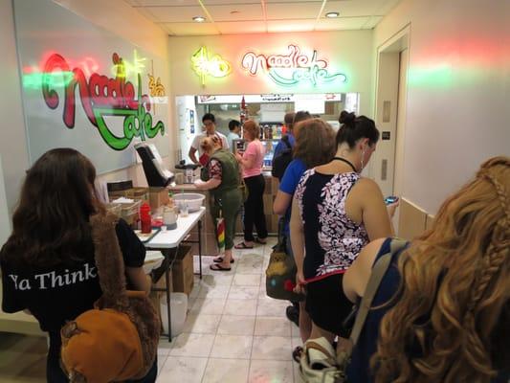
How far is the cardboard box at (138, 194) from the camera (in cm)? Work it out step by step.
Opposite edges: (125, 194), (149, 194)
Actual size ~ 20.2 cm
Size in the image = 149 - 125 = 24 px
Focal length ~ 370 px
Distance = focal length * actual size / size in the image = 370 * 20.2 / 24 = 311.4 cm
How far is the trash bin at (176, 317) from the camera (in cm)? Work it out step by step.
Opposite edges: (174, 292), (172, 335)
Actual size ~ 33.7 cm
Size in the image = sqrt((174 - 172)**2 + (335 - 292)**2) = 43 px
Distance = focal length * actual size / size in the image = 370 * 33.7 / 43 = 290.0 cm
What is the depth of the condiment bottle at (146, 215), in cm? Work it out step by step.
Opposite edges: (145, 202), (146, 233)
Actual size ~ 23.4 cm
Size in the image = sqrt((146 - 145)**2 + (233 - 202)**2) = 31 px
Distance = focal length * actual size / size in the image = 370 * 23.4 / 31 = 279.3 cm
